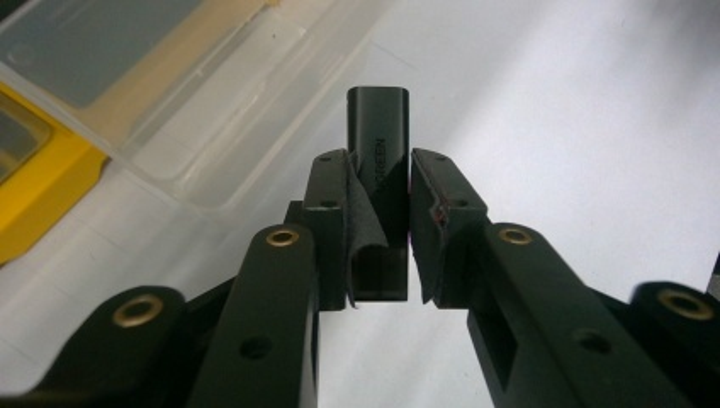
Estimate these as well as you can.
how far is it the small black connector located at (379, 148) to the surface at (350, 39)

Estimated: 16.0 centimetres.

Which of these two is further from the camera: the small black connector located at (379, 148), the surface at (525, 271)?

The small black connector located at (379, 148) is the farther one.

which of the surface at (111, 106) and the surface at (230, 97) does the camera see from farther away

The surface at (230, 97) is the more distant one.

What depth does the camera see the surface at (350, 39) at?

About 23.1 centimetres from the camera.

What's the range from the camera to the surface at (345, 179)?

It's about 9.0 centimetres away.

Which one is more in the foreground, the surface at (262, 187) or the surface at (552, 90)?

The surface at (262, 187) is nearer.

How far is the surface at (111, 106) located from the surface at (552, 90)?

They're about 25.1 centimetres apart.

